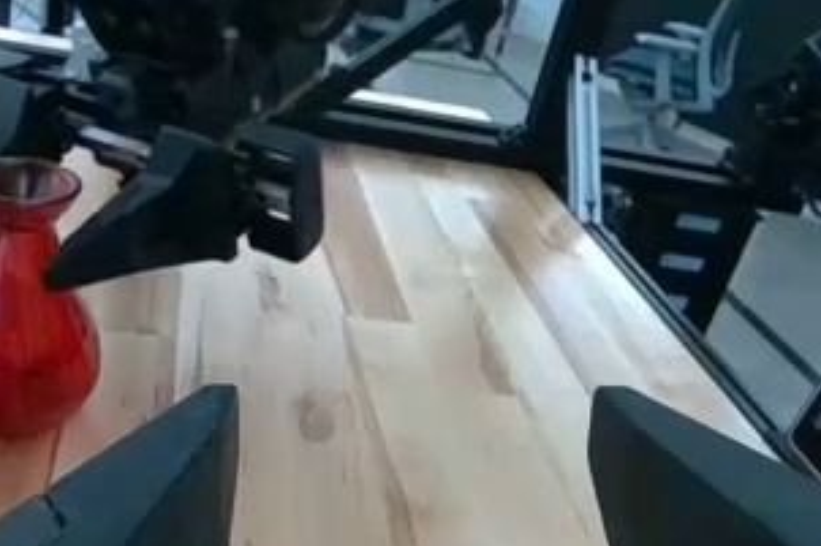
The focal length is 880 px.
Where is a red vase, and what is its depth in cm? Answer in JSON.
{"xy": [12, 346], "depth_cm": 33.6}
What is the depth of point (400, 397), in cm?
43.9
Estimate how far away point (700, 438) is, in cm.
8.8
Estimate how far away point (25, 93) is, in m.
0.375
